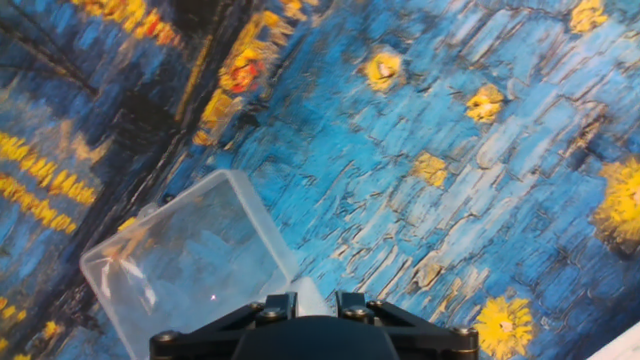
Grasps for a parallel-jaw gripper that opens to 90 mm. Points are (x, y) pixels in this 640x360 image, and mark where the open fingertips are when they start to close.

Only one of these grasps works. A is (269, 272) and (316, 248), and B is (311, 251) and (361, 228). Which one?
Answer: A

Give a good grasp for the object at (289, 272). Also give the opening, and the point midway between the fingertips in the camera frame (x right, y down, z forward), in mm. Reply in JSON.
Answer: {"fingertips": [[250, 225], [282, 206]], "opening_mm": 27, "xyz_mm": [-39, 28, 312]}

